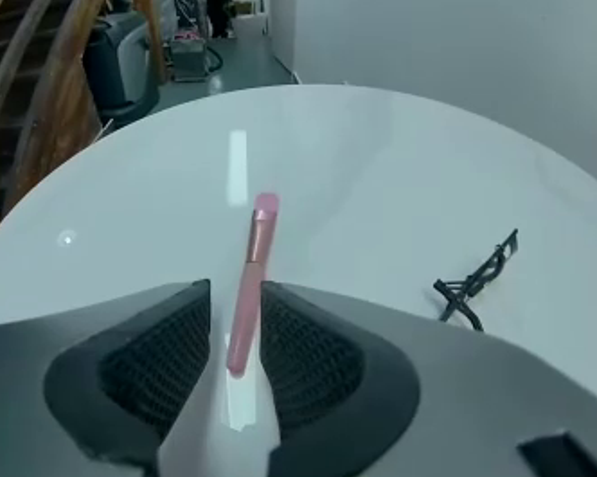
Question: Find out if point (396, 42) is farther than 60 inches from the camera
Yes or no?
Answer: No.

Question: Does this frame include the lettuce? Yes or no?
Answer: No.

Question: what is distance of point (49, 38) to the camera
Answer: 27.9 inches.

